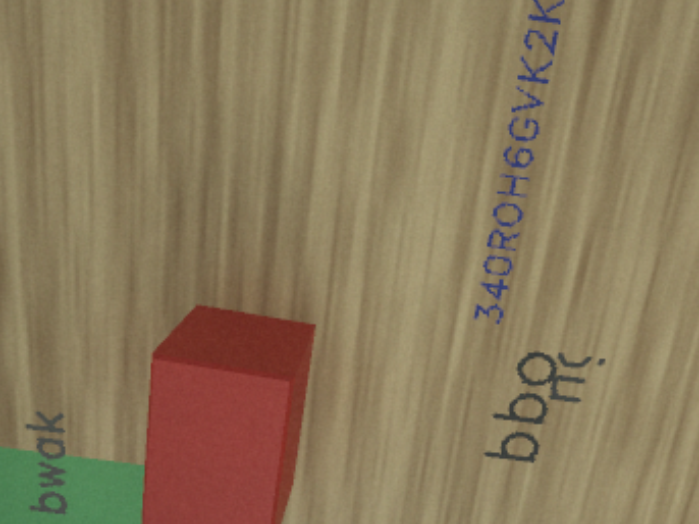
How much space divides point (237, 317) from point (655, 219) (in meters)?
0.153

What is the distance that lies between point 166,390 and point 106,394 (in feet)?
0.224

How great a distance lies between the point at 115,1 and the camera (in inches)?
9.10

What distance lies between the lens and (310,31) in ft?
0.745

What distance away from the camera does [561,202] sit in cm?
23.4

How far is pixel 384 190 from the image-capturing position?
9.42 inches

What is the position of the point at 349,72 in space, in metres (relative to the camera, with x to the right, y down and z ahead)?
(0.000, -0.063, 0.229)

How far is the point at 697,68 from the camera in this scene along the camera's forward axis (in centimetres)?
21.7

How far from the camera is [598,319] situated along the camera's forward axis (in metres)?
0.244

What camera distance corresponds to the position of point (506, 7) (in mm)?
218

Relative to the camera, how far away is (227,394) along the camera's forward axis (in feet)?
0.705

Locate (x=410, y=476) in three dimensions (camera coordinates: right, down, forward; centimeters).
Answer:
(2.5, 8.6, 27.0)
